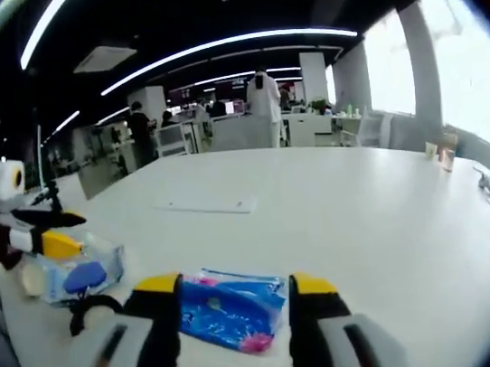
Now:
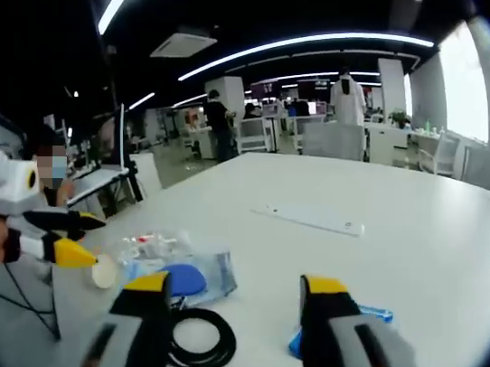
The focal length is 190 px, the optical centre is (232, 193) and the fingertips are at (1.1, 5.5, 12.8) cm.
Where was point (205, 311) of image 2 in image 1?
[104, 297]
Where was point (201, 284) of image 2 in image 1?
[100, 275]
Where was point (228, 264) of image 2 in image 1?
[121, 255]
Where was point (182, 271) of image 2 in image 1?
[88, 267]
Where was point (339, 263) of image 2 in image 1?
[227, 239]
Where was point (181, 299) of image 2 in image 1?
[84, 289]
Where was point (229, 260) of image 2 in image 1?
[122, 252]
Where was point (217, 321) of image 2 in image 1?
[119, 307]
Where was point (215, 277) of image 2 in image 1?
[112, 268]
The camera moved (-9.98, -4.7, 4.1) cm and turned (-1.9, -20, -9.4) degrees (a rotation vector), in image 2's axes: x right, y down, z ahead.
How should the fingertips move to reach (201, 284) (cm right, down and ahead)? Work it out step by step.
Match in image 1: (100, 275)
Lens distortion: too large to triangulate
Estimated depth ≈ 29.3 cm
Right of the camera ≈ -5.3 cm
Down from the camera ≈ 15.4 cm
Offset = (right, down, depth) − fingertips = (-5.3, 15.4, 29.3) − (1.1, 5.5, 12.8) = (-6.4, 9.9, 16.5) cm
Between the fingers? no
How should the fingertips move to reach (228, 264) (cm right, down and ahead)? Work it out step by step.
Match in image 1: (121, 255)
Lens distortion: too large to triangulate
Estimated depth ≈ 31.5 cm
Right of the camera ≈ -0.7 cm
Down from the camera ≈ 12.4 cm
Offset = (right, down, depth) − fingertips = (-0.7, 12.4, 31.5) − (1.1, 5.5, 12.8) = (-1.8, 6.9, 18.7) cm
Between the fingers? no
